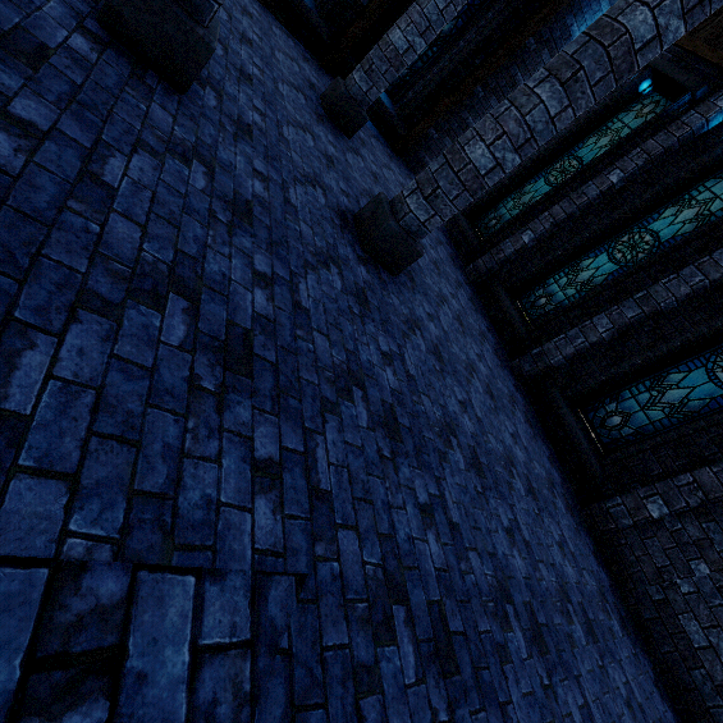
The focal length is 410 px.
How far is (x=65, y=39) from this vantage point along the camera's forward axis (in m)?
2.63

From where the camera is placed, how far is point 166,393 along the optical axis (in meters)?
1.86

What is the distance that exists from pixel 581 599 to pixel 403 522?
3296mm

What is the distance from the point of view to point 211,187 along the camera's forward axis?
3.09m

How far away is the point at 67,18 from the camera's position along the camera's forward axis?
109 inches

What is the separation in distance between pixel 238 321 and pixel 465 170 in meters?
3.34

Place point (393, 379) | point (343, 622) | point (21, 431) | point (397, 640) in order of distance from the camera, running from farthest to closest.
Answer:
point (393, 379)
point (397, 640)
point (343, 622)
point (21, 431)

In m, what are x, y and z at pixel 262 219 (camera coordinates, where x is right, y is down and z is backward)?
(-0.85, -1.21, -3.47)

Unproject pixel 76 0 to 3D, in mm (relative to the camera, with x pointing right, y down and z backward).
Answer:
(-2119, -2672, -2968)

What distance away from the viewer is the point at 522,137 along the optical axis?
437 centimetres

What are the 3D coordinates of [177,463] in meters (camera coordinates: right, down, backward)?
(-0.79, 0.44, -1.72)

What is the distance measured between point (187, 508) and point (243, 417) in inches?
23.0

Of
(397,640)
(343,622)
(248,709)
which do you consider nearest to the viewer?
(248,709)

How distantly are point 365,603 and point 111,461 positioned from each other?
1.45 metres

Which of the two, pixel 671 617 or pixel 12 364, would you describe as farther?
pixel 671 617

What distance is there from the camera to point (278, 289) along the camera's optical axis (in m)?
3.08

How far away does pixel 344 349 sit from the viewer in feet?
11.2

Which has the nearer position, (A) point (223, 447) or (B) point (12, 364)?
(B) point (12, 364)

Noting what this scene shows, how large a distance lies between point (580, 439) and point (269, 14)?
33.2ft

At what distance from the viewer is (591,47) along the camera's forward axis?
155 inches

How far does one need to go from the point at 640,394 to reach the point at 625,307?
1.56 m

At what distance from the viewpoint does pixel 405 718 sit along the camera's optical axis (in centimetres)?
197

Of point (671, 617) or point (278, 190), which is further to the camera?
point (671, 617)
